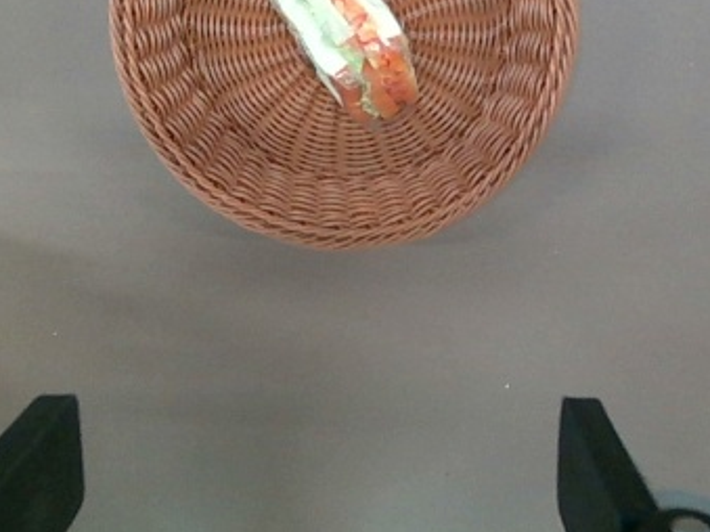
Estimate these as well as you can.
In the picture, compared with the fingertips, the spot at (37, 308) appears higher.
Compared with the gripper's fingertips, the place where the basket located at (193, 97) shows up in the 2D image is higher.
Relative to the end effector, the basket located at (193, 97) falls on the left.
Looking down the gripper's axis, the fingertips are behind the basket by 401 mm.
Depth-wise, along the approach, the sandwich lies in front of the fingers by 304 mm.
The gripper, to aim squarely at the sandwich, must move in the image up.
